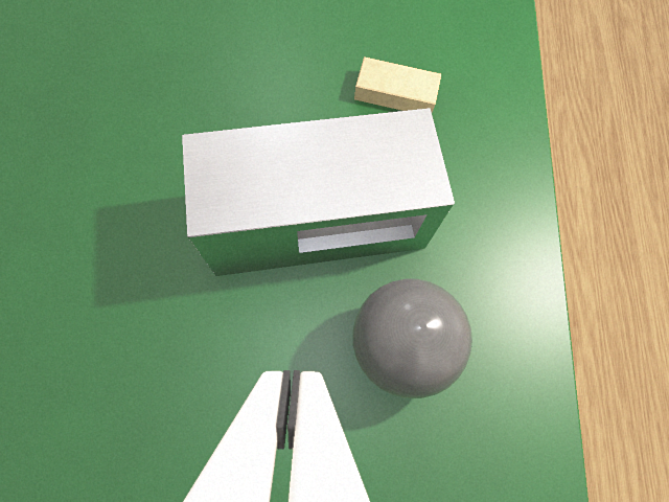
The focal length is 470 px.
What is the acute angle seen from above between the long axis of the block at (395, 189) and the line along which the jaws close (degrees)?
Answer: 9 deg.
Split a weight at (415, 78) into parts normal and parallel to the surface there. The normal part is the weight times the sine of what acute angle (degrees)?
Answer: 90 deg.
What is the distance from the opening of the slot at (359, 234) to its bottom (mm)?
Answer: 9mm.
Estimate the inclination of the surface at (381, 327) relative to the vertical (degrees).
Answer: 52 deg.
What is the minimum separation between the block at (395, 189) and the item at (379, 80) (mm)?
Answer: 48mm.
